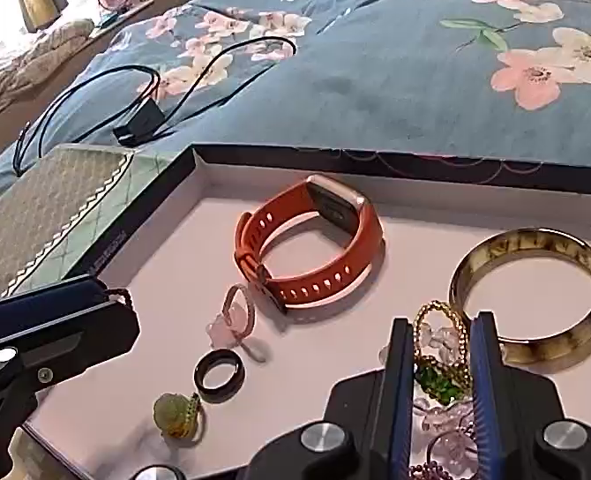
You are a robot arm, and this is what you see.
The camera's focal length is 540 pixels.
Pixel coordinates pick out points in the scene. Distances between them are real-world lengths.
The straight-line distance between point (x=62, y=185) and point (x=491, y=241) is 0.362 m.
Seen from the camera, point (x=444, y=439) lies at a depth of 0.163 m.
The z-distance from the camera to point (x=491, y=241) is 0.209 m.
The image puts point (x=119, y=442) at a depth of 0.217 m.
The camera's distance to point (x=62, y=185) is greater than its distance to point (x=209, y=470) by 0.241 m.
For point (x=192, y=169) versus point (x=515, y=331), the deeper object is point (x=192, y=169).
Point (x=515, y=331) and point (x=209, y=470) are 0.127 m apart.
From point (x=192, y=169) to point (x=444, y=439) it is 0.222 m.
